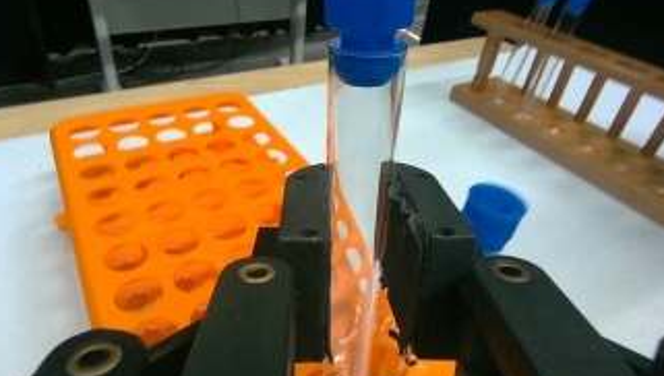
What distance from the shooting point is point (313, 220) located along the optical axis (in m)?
0.08

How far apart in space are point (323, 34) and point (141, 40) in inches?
37.10

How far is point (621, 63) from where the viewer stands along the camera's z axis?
33.7cm

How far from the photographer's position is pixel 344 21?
6.3 cm

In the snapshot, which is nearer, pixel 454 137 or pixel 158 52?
pixel 454 137

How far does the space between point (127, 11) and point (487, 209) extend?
1.70 meters

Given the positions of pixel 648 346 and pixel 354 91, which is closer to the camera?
pixel 354 91

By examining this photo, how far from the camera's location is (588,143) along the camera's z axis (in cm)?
38.1

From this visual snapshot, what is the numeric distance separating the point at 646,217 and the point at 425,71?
0.883 feet

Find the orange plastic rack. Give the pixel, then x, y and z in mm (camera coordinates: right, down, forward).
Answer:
(174,209), at (-76, 11, 214)

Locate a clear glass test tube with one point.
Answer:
[363, 178]

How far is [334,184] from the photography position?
8.0 cm

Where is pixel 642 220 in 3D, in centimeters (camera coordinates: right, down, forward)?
(22.1, 2.3, 32.7)

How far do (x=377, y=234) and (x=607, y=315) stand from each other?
0.23m

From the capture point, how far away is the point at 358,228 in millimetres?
83

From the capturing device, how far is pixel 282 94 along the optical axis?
1.411ft

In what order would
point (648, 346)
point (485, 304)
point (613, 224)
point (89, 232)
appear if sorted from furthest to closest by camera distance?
point (613, 224)
point (648, 346)
point (89, 232)
point (485, 304)

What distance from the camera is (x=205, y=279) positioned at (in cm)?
18.3

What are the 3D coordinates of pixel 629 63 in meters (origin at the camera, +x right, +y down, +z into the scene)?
(0.219, -0.092, 0.337)
